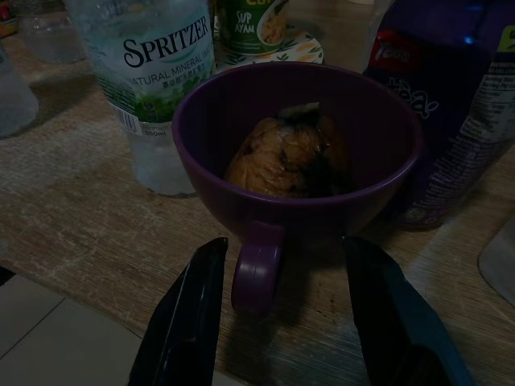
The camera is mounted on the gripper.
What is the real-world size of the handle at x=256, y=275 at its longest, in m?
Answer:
0.029m.
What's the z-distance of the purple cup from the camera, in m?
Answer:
0.106m.
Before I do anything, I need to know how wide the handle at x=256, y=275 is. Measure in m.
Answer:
0.013m.
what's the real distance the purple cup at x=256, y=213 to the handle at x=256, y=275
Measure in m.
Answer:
0.020m.
